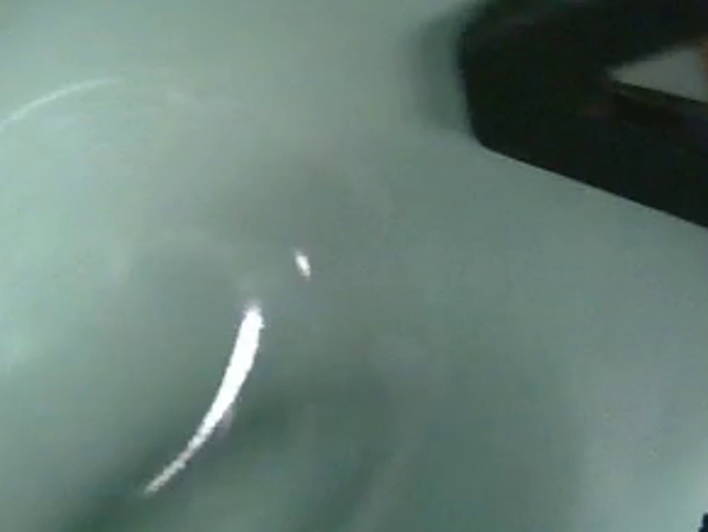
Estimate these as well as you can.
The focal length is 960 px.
<question>What's the camera's distance to the point at (413, 284)?</question>
<answer>0.13 m</answer>
<question>How far into the scene is the point at (91, 233), counting from the camera?</question>
<answer>0.11 m</answer>
<question>What's the distance from my viewpoint to the point at (152, 337)?</question>
<answer>0.12 m</answer>
<question>Estimate the distance that separates the point at (220, 362) and the point at (413, 284).</question>
<answer>0.03 m</answer>
<question>In this picture, how far from the camera is the point at (201, 28)?</question>
<answer>0.10 m</answer>
